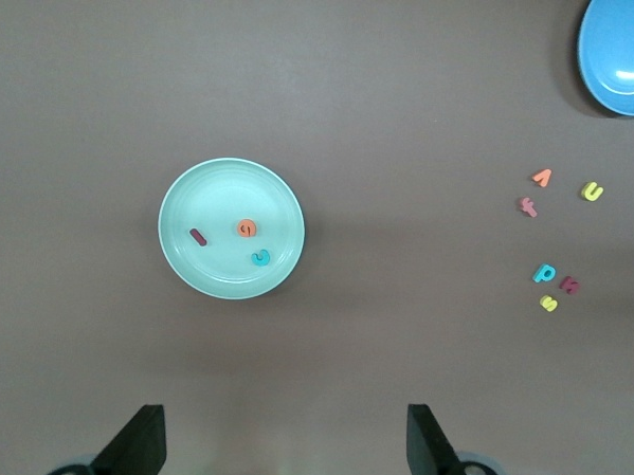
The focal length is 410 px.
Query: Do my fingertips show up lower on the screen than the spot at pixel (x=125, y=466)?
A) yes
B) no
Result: B
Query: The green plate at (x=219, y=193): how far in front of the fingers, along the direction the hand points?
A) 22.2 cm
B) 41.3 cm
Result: B
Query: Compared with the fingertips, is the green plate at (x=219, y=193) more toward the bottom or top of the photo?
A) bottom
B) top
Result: B
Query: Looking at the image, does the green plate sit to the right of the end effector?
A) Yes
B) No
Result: B
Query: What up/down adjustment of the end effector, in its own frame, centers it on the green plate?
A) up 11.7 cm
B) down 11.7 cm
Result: A
